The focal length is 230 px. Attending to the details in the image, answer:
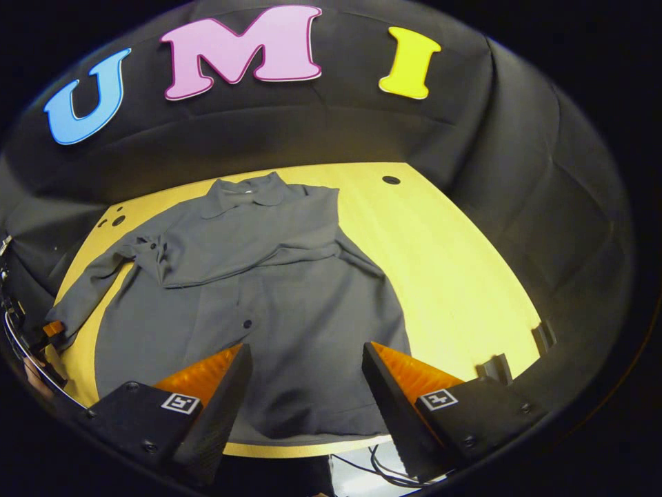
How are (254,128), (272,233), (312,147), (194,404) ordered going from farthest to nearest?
1. (312,147)
2. (254,128)
3. (272,233)
4. (194,404)

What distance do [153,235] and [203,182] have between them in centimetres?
27.4

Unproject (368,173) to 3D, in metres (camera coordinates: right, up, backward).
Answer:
(0.120, 0.257, -0.633)

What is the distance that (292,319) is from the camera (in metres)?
0.289

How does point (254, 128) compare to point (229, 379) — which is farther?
point (254, 128)

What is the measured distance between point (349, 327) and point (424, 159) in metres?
0.706

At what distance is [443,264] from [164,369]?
0.511 metres

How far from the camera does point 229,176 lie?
595mm

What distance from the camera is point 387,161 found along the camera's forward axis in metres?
0.702

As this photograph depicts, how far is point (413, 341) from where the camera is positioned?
0.919 ft

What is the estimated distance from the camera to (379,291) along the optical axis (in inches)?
12.91

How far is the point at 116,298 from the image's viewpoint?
0.835 ft

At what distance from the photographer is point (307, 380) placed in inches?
8.86

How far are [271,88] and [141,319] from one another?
596mm

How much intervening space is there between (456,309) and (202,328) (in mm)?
402

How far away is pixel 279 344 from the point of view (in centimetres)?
25.8

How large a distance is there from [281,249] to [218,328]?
0.180m

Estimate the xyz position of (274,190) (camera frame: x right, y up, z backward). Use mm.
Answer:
(-137, 166, -522)

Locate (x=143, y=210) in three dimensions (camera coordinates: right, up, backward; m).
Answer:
(-0.555, 0.137, -0.479)

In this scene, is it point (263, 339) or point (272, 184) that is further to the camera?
point (272, 184)

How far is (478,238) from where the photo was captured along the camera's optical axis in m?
0.448

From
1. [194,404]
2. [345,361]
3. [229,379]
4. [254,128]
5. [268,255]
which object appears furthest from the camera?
[254,128]
